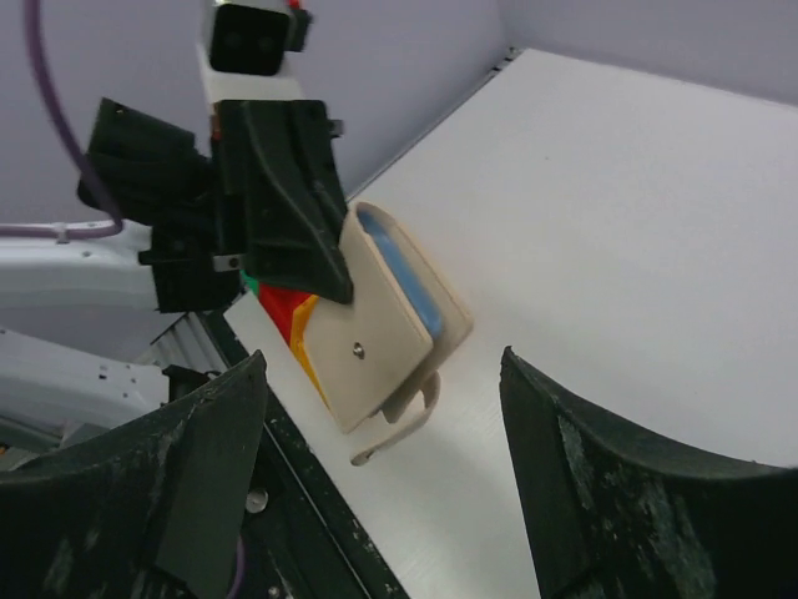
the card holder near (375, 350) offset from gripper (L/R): 0.6cm to the left
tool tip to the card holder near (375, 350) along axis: 5.0cm
